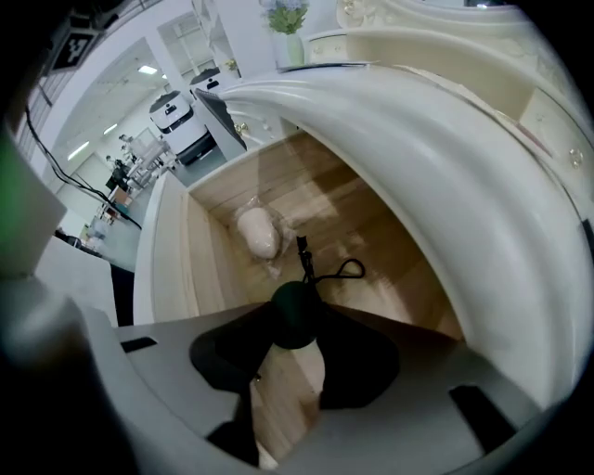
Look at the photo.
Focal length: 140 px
How far does the camera sit from the point at (213, 174) in centimeters? Tell me briefly.

That's 11.6 cm.

How far off is the pale puff seen at (258, 232) from the point at (229, 212) in centimeters? Tell me briefly.

Approximately 4.9 cm.

Would the pale puff seen at (258, 232) be more than 8.8 cm from the camera in this shot? (Y/N)

Y

Give the depth of the point at (229, 212) relative to the camera. Measure in centimeters. Tell me briefly.

The point at (229, 212) sits about 15.1 cm away.

I want the one farther from the camera, the point at (200, 263) or the point at (197, 314). Tell me briefly.

The point at (200, 263) is the more distant one.

Could you tell me how far apart the point at (202, 171) and the point at (213, 174) really are in centimeters? Tell me briefly.

About 216.2 cm, straight-line.

